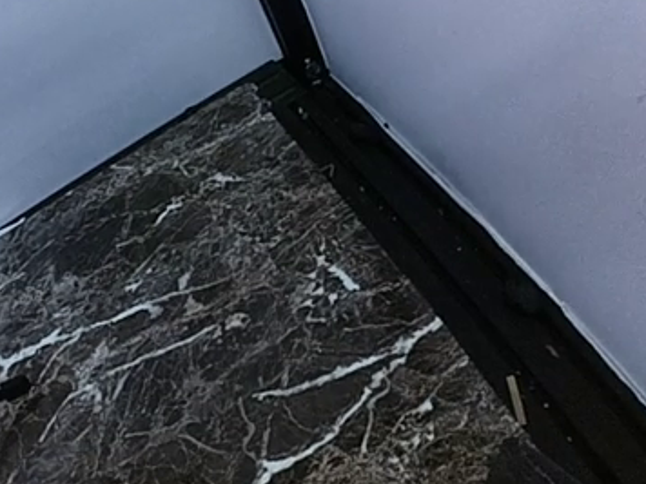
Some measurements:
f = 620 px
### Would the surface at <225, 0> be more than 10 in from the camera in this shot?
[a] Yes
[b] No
a

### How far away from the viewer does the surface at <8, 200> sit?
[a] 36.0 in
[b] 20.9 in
b

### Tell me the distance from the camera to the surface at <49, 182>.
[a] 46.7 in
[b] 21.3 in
b

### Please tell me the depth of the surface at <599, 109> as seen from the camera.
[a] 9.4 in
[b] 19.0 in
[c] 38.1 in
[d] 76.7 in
a

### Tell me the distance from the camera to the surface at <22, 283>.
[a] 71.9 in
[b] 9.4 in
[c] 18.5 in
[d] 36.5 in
c

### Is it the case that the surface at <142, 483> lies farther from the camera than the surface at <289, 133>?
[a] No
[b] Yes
a

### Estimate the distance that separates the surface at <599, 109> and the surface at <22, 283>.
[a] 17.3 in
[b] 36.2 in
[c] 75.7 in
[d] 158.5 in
a

